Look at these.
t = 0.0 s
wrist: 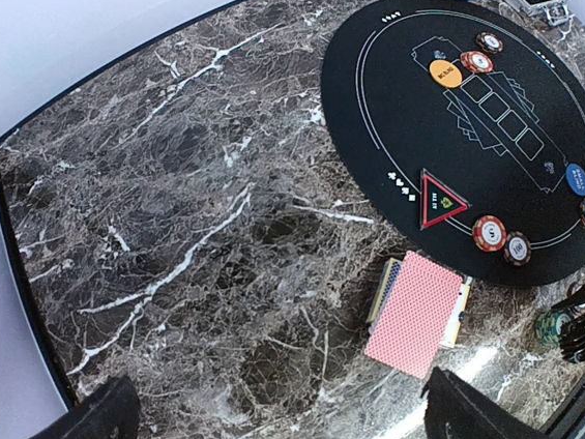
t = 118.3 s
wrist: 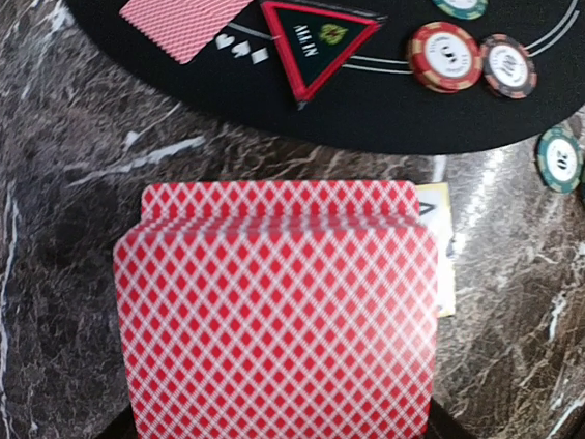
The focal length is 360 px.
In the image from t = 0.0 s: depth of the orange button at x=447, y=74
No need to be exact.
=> 43 centimeters.
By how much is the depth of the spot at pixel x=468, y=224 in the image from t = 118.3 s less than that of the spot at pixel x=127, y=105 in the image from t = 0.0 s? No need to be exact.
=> 23 centimeters.
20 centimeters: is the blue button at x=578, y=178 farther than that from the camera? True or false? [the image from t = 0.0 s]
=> True.
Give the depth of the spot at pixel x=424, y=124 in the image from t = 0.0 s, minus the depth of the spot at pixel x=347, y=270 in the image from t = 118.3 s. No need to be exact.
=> 34 centimeters.
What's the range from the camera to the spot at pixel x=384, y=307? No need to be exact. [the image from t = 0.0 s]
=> 30 centimeters.
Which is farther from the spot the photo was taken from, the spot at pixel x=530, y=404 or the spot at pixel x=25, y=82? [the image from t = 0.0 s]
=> The spot at pixel x=25, y=82.
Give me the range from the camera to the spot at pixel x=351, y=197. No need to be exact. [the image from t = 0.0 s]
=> 37 centimeters.
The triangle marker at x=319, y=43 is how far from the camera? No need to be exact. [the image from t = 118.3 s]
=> 17 centimeters.
